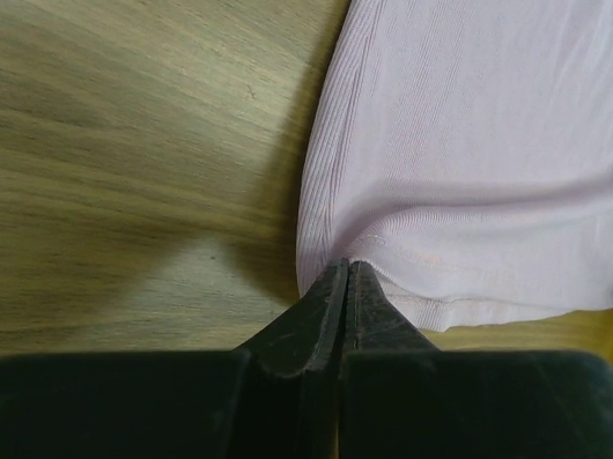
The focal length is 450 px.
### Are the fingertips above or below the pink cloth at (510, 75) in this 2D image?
Below.

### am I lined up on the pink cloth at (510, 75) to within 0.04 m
No.

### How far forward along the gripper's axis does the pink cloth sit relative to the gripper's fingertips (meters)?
0.126

